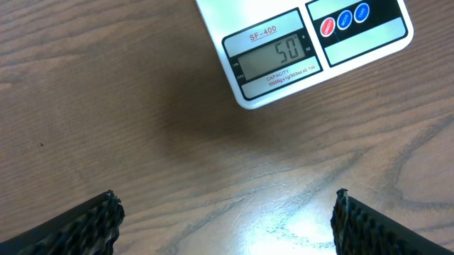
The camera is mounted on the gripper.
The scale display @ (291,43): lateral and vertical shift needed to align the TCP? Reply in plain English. In the wrist camera view, aligning the jaws with the scale display @ (291,43) takes a move of 2.0in right and 2.0in up.
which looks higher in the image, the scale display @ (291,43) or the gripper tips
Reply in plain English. In the image, the scale display @ (291,43) appears higher than the gripper tips.
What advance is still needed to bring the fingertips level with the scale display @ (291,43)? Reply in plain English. The remaining forward travel before the fingers are even with the scale display @ (291,43) is 4.9in.
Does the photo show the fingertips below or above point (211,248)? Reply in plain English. In the photo, the fingertips are above point (211,248).
